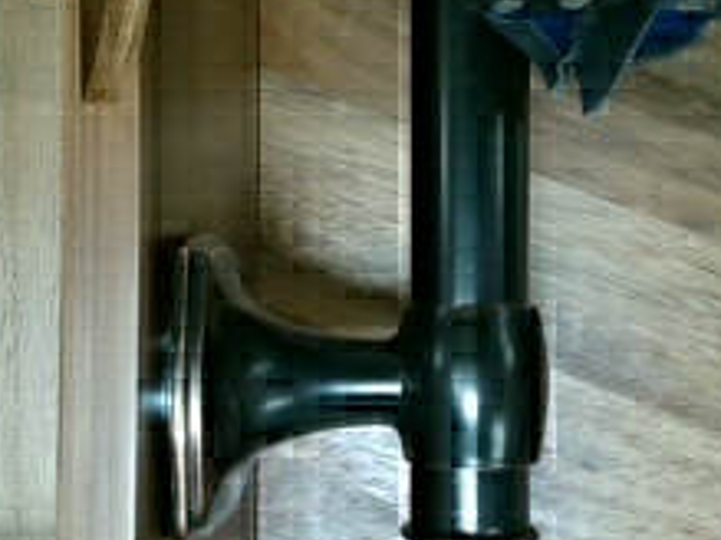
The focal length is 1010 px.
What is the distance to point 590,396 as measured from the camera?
23.9 cm

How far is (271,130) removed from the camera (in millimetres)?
248

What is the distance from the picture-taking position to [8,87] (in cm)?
24.6

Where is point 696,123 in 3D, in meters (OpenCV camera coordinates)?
(0.079, -0.034, 0.237)

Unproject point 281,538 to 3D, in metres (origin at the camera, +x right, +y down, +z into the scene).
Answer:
(-0.019, 0.065, 0.246)

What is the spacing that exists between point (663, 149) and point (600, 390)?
59 millimetres

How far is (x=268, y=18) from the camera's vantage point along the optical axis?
0.249 metres

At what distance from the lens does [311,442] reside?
246 mm

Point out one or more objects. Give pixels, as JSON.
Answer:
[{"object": "bar", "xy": [469, 357]}]

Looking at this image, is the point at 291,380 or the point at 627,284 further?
the point at 627,284

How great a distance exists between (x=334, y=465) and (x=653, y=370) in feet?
0.260

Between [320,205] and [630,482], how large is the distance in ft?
0.323

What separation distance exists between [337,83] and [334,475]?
9.5 centimetres

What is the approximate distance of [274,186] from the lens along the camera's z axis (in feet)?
0.814

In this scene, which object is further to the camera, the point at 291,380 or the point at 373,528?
the point at 373,528

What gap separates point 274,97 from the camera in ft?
0.815

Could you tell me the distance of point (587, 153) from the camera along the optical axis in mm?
240
